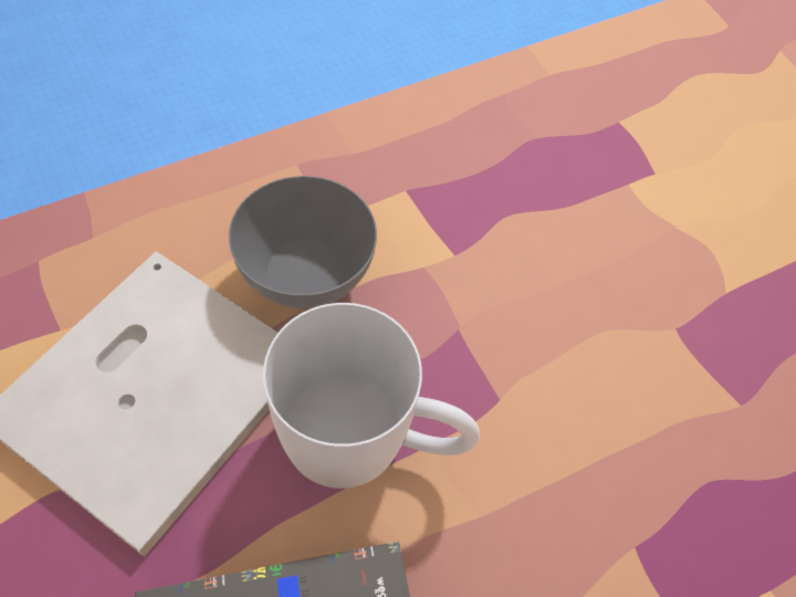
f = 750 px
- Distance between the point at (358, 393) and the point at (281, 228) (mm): 129
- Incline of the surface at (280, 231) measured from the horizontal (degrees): 54
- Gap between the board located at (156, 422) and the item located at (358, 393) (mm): 8
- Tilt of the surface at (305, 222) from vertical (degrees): 35
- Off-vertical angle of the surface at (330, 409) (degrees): 90
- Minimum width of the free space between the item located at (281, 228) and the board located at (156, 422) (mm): 15
